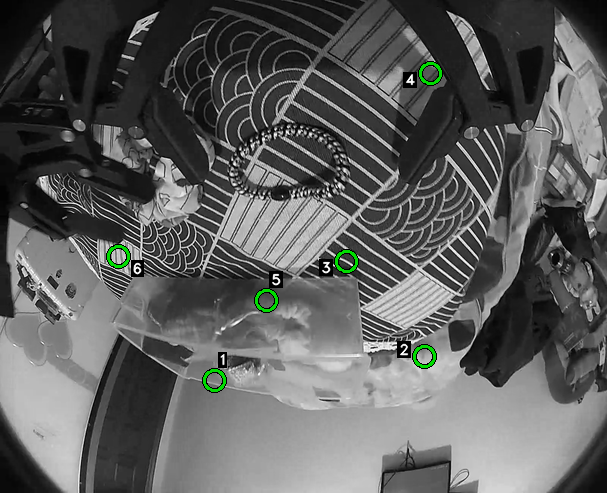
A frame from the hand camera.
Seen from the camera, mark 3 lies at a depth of 18 centimeters.
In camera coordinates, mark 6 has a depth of 21 centimeters.
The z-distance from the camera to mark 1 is 27 centimeters.
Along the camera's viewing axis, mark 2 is 48 centimeters out.
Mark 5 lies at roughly 18 centimeters from the camera.
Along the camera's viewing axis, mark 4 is 8 centimeters out.
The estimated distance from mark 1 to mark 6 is 21 centimeters.
